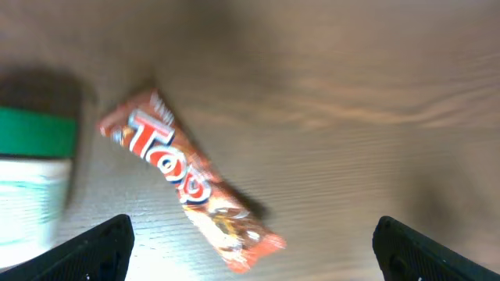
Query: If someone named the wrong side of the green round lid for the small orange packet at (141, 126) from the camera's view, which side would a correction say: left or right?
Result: Right
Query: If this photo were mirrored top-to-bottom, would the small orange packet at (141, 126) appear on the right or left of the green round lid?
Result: Right
